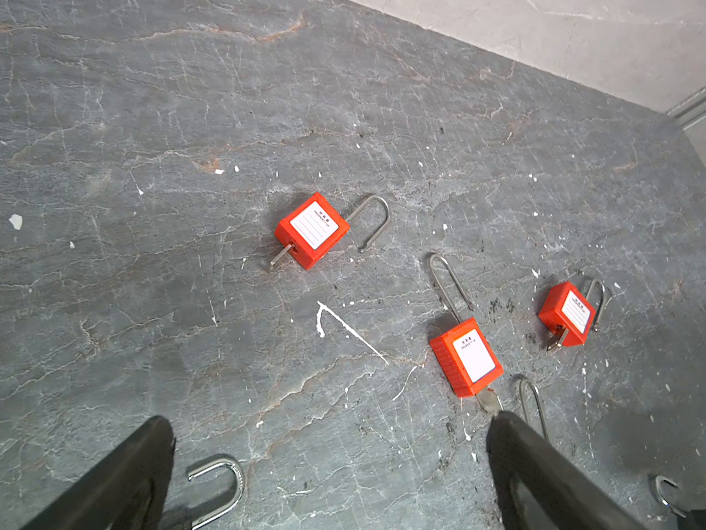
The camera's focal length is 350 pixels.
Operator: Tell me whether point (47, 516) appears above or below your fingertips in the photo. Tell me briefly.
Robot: In the photo, point (47, 516) is below the fingertips.
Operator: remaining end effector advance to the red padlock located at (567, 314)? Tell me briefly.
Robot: 19.7 centimetres in the pointing direction.
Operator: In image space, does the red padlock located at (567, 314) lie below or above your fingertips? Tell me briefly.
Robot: The red padlock located at (567, 314) appears above the fingertips in the camera image.
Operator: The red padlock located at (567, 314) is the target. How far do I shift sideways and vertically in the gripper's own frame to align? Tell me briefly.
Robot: You'd move 22.4 centimetres right and 11.5 centimetres down.
